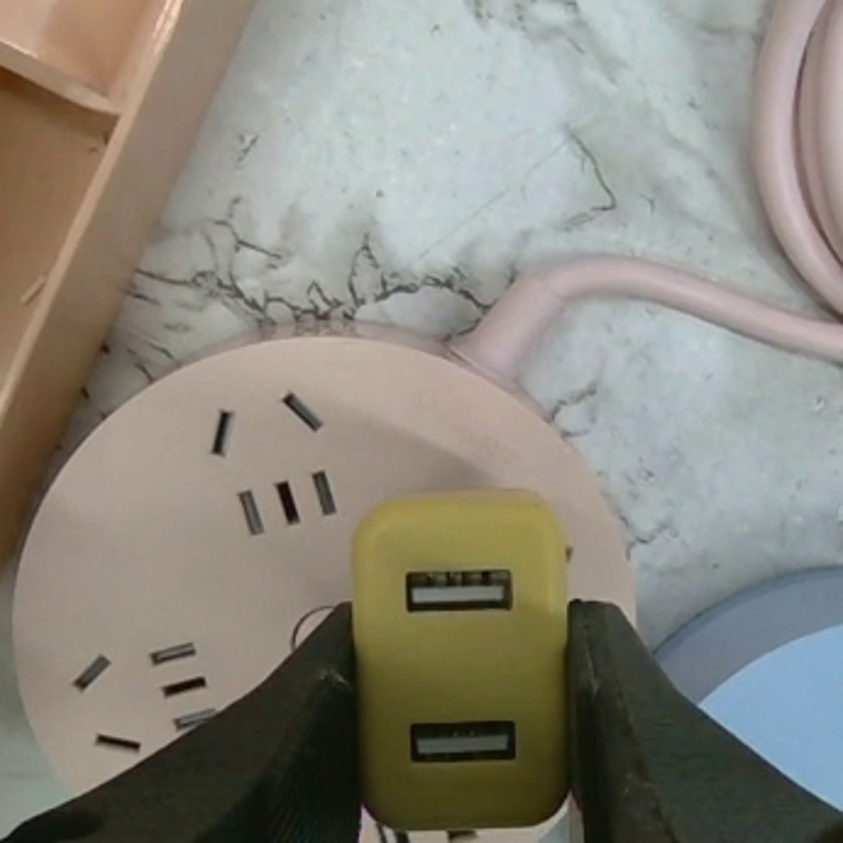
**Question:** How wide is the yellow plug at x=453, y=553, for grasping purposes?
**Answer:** The true width of the yellow plug at x=453, y=553 is 0.024 m.

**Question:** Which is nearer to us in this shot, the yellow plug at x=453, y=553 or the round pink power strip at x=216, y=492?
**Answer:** Of the yellow plug at x=453, y=553 and the round pink power strip at x=216, y=492, the one in front from the camera's view is the yellow plug.

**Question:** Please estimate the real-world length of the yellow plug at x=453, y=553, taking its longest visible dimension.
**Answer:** Along its longest axis, the yellow plug at x=453, y=553 measures 0.040 m.

